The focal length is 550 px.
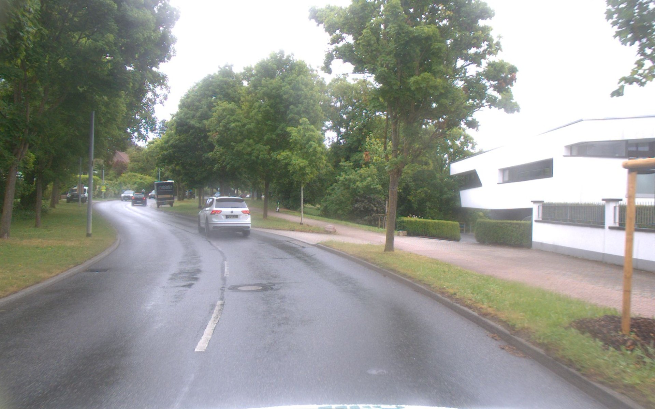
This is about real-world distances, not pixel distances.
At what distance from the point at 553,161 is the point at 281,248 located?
20.9 metres

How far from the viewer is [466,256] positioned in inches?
707

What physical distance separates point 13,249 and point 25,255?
1.26 meters

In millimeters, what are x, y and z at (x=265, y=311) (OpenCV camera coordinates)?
(-948, 1485, 7778)

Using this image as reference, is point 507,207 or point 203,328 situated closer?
point 203,328

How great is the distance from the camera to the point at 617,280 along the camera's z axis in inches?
459

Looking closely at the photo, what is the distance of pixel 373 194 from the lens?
5352 cm

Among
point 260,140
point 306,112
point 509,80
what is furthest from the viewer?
point 260,140

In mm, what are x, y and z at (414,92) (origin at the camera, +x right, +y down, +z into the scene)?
(2213, -2793, 14879)

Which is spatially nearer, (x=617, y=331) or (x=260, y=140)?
(x=617, y=331)

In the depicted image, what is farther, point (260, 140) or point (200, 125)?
point (200, 125)

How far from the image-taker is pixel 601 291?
32.5 ft

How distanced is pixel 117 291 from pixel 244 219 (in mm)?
12611

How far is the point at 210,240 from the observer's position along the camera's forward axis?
72.0 ft

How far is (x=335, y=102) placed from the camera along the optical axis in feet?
218

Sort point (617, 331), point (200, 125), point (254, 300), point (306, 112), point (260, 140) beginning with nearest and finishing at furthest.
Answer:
point (617, 331) → point (254, 300) → point (306, 112) → point (260, 140) → point (200, 125)

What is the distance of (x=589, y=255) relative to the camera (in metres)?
17.1

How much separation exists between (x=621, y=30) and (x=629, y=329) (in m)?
2.90

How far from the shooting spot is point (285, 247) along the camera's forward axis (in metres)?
17.9

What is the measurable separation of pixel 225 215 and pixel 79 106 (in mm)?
6532

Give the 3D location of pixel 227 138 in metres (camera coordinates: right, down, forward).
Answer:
(-7.03, -3.99, 36.87)

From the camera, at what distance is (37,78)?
749 inches

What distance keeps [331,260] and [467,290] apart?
624cm
